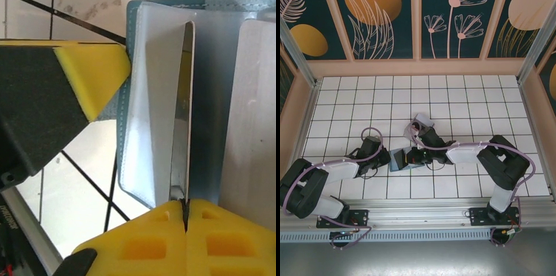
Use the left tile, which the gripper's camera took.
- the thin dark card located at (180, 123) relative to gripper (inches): left by 0.1, up by 0.7, forward by 1.1
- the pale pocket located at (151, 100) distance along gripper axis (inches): 1.9
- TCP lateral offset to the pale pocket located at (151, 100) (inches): left by 0.6
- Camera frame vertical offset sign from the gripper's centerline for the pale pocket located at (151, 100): up
